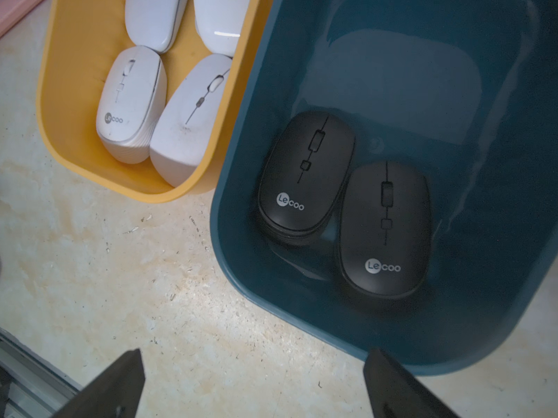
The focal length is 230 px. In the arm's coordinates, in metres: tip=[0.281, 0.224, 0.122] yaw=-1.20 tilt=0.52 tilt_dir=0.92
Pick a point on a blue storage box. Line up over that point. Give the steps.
Blue storage box: pixel (226, 231)
Spot straight below the gripper: (278, 311)
Offset right in the picture ~ -0.036 m
Offset up in the picture ~ 0.042 m
Picture right, in the arm's axes = (cos(yaw), sin(yaw)) = (cos(-1.20), sin(-1.20)) = (0.362, -0.932)
Picture up, in the arm's axes = (-sin(yaw), cos(yaw)) = (0.932, 0.362)
Move = offset right * picture right + offset up * picture up = -0.036 * (0.362, -0.932) + 0.042 * (0.932, 0.362) = (0.026, 0.049) m
Goal = tip + move = (0.281, 0.224) + (0.026, 0.049) = (0.307, 0.273) m
Distance to move = sqrt(0.026**2 + 0.049**2) = 0.055 m
Lined up to begin with (within 0.02 m)? 0.055 >= 0.02, so no
